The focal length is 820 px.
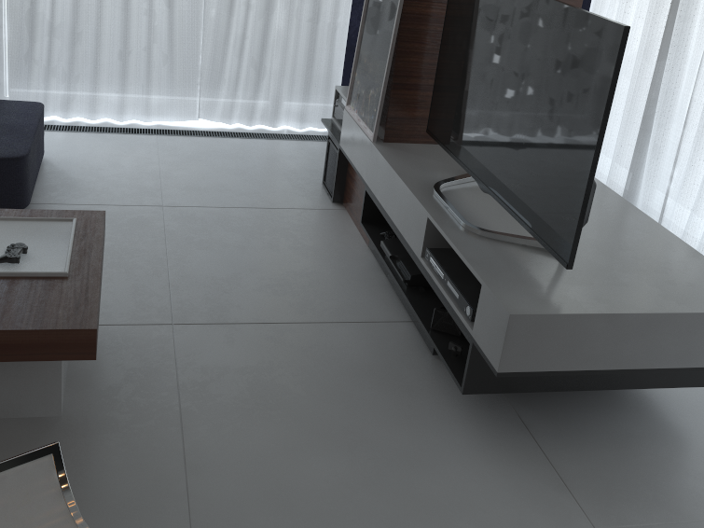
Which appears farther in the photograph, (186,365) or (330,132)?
(330,132)

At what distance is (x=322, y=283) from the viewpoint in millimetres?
3399

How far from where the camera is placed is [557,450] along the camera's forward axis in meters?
2.65

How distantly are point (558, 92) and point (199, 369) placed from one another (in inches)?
56.6

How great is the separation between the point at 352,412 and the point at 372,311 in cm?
66

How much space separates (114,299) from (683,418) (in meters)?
2.03

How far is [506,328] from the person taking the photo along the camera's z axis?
2.33 m

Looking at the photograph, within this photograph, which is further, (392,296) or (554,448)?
(392,296)

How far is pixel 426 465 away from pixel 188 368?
2.71 ft

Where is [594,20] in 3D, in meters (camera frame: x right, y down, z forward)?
(0.66, -0.66, 2.23)

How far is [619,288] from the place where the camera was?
100 inches

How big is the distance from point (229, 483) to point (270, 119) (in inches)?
125

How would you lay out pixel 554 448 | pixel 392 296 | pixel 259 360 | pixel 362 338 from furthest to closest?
1. pixel 392 296
2. pixel 362 338
3. pixel 259 360
4. pixel 554 448

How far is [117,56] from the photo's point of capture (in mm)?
4711

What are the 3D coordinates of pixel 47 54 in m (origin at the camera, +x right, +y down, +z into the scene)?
(-1.77, -1.21, 4.59)

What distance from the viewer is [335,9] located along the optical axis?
4886 mm

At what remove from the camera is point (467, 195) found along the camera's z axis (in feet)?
10.1

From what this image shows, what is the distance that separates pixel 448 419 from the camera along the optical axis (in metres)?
2.71

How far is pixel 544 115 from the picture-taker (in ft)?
8.24

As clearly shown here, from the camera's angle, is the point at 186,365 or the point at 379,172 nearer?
the point at 186,365

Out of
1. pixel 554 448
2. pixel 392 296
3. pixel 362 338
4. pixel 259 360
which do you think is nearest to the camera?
pixel 554 448

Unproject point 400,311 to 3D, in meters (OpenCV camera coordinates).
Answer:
(0.19, 0.18, 3.28)

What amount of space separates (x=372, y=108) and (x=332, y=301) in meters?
0.89
